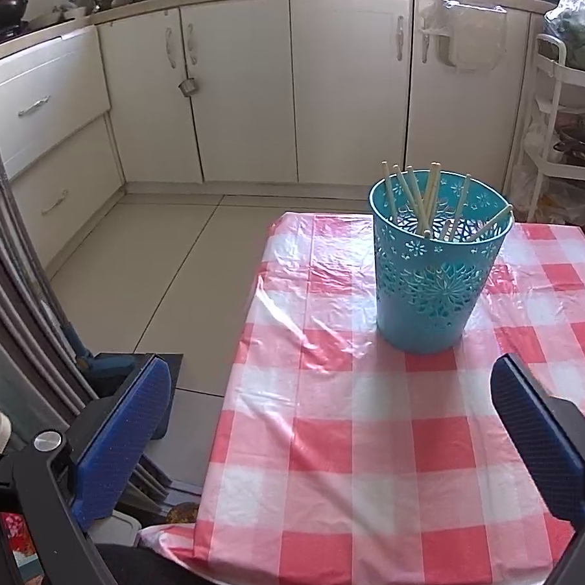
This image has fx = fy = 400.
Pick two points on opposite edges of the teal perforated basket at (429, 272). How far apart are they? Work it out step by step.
Actual size ~ 10.8 cm
Opposite edges: (375, 265), (492, 265)
Size in pixels = 492 - 375 = 117 px
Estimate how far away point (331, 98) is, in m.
1.211
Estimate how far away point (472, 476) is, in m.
0.288
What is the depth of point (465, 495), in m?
0.273
